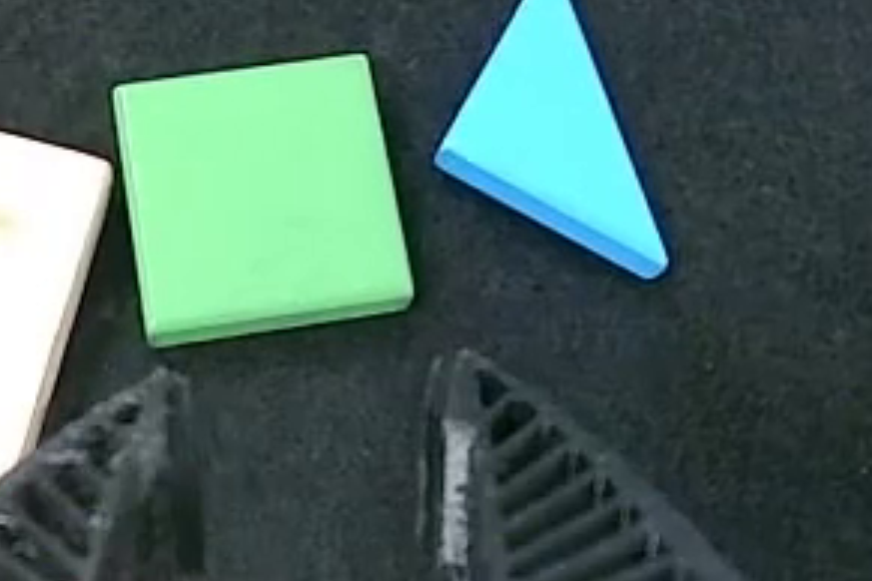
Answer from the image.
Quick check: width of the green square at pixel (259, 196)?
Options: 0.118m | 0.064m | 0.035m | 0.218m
0.035m
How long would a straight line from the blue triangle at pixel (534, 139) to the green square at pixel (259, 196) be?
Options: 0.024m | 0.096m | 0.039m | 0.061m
0.039m
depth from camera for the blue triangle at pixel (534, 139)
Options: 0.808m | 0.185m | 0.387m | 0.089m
0.185m
